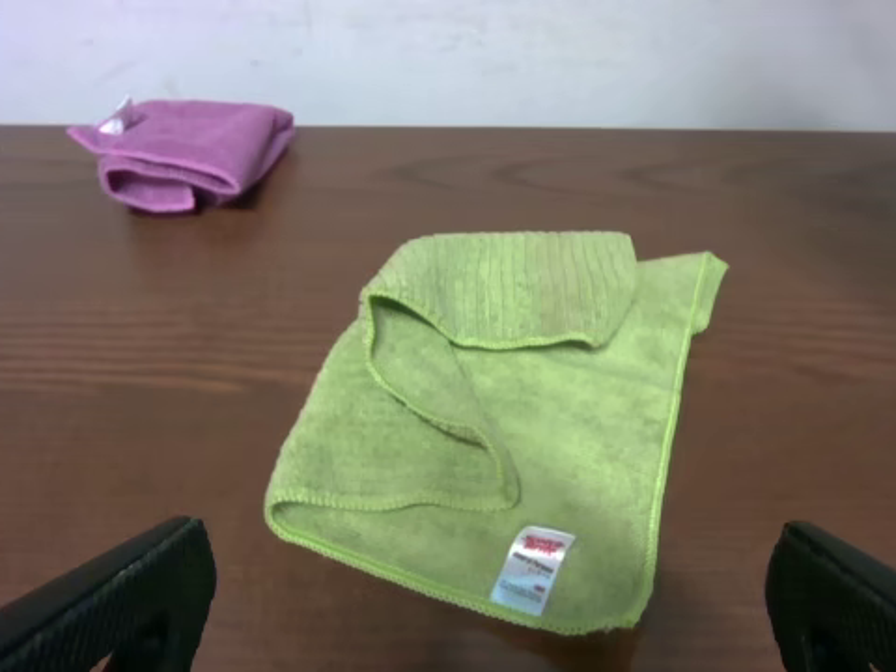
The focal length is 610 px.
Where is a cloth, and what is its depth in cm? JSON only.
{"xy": [488, 422], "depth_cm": 29.9}
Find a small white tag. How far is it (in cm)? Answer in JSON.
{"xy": [542, 544], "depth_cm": 25.3}
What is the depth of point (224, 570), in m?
0.24
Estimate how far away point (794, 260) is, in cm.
42.9
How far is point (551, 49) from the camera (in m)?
0.57
